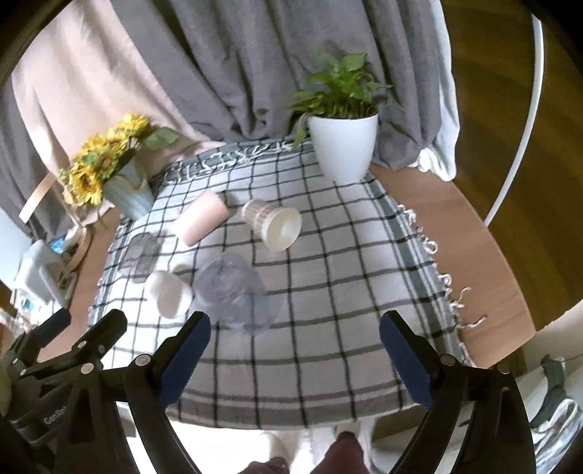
**Question:** If an outpainting tool extended the scene outward past the plant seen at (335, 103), away from the pink cup seen at (207, 211), which border would grow, right or left? Return JSON.
**Answer:** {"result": "right"}

**Question:** To crop this photo so the pink cup seen at (207, 211) stays in but the plant is cut off, which side should I trim from, right or left? Return JSON.
**Answer:** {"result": "right"}

**Question:** Horizontally in the camera view, the space between the paper cup seen at (278, 226) and the white cup seen at (167, 292) lies on which side of the paper cup seen at (278, 226), left or right? Return JSON.
**Answer:** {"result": "left"}

**Question:** In a right-to-left scan of the image, is the white cup seen at (167, 292) met after or before the midpoint? Return JSON.
**Answer:** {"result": "after"}

